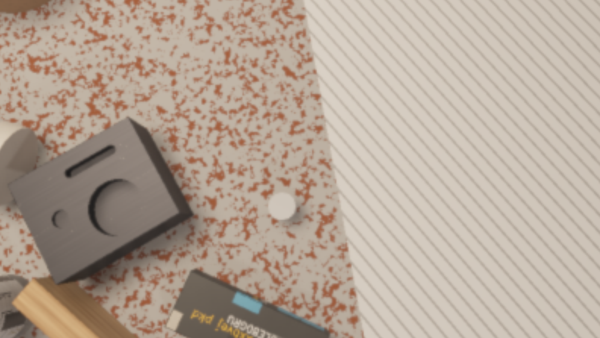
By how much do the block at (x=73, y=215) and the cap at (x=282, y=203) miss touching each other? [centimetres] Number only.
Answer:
5.3
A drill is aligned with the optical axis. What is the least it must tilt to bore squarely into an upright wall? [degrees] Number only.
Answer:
83
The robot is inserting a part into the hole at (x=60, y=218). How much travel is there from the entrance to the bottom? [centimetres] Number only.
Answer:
0.5
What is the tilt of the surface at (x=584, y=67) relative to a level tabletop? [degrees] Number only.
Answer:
0
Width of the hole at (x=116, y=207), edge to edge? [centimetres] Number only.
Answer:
3.5
